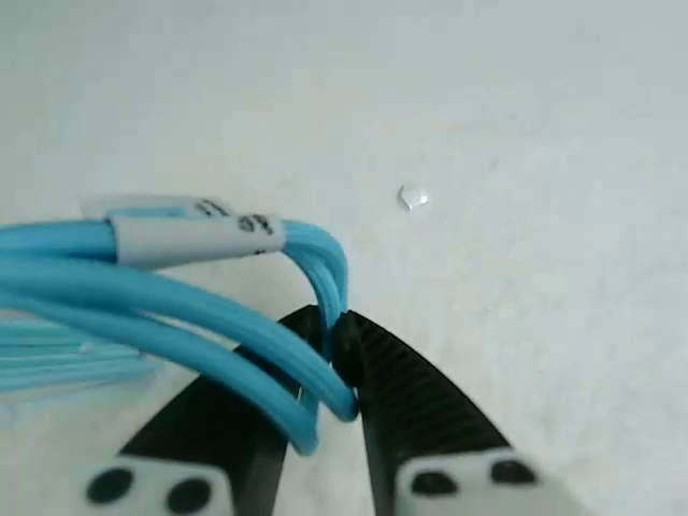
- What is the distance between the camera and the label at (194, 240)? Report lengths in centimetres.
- 9.3 centimetres
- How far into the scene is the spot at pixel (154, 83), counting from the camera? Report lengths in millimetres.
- 308 millimetres
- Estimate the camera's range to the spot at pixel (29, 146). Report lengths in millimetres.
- 294 millimetres
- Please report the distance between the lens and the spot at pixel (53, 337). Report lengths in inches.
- 8.6 inches
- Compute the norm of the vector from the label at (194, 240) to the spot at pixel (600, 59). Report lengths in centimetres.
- 27.1 centimetres
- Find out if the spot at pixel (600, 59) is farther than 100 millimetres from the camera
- yes
